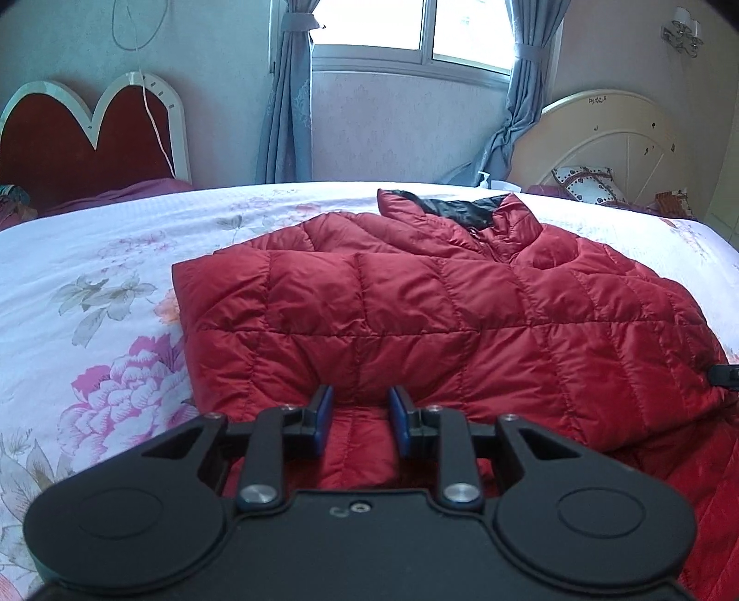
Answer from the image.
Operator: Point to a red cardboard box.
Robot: I'd need a view that shows the red cardboard box, and this one doesn't.
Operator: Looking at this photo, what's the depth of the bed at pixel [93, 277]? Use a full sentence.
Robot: The depth of the bed at pixel [93, 277] is 25.9 centimeters.
